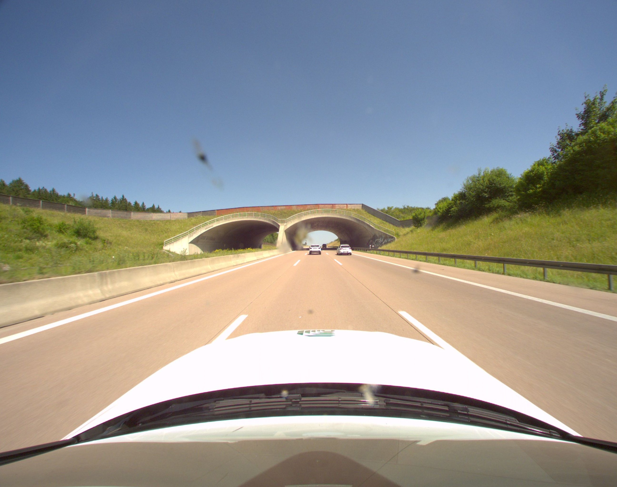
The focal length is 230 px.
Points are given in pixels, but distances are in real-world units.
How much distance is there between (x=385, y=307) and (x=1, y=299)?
813 centimetres

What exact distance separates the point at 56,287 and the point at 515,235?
24.2m

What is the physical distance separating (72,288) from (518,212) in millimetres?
30335

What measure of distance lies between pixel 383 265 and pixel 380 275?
5914mm

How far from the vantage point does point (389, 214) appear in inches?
2330

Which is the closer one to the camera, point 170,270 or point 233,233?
point 170,270

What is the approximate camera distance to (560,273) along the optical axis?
33.8ft

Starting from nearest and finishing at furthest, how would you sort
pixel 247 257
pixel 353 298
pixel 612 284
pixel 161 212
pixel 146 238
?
pixel 353 298
pixel 612 284
pixel 247 257
pixel 146 238
pixel 161 212

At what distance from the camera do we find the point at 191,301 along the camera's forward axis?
641cm

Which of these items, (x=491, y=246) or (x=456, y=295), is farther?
(x=491, y=246)

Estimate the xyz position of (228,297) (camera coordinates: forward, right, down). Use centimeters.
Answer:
(687, -252, 162)

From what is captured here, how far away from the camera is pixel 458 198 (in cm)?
3345

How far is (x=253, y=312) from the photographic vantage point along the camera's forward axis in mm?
5280

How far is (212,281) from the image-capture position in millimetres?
9847

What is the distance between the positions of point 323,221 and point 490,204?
49317mm

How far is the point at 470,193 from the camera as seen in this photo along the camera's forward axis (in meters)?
28.9

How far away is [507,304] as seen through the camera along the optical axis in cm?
561

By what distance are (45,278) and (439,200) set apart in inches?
2050

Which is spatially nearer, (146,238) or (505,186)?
(505,186)

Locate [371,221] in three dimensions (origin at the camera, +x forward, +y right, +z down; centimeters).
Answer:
(5476, 1384, -482)

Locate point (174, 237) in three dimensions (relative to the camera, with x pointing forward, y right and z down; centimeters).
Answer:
(5137, -3081, -105)

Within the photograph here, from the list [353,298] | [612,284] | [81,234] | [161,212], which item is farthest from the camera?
[161,212]

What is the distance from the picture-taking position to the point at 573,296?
20.7ft
